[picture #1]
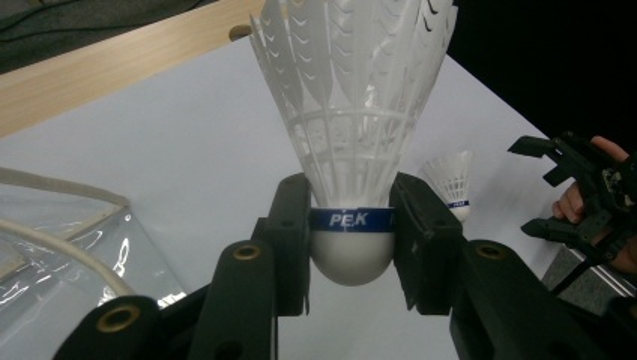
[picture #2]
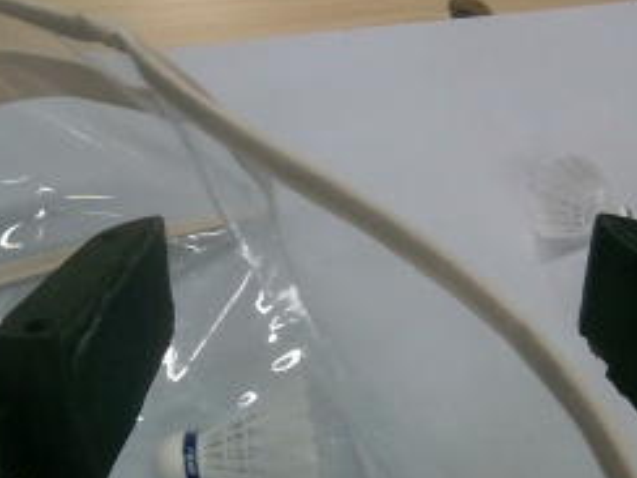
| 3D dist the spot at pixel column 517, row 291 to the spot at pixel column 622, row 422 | 107 millimeters |
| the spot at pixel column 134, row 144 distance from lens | 350 millimeters |
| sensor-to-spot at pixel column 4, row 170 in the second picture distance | 322 millimeters |
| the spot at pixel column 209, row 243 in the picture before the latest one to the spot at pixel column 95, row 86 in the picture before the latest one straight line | 253 millimeters |
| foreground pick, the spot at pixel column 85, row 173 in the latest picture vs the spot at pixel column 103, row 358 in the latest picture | the spot at pixel column 103, row 358 in the latest picture |
